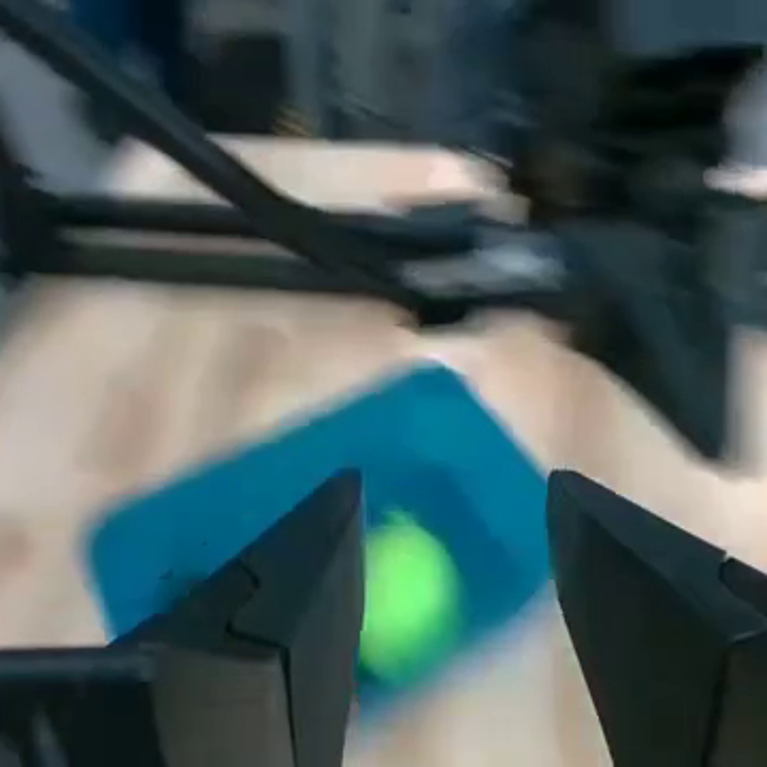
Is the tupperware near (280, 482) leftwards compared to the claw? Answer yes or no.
Yes.
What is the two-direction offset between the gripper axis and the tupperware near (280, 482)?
7.3 centimeters left and 11.2 centimeters down.
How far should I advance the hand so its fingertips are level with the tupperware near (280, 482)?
20.6 centimeters.
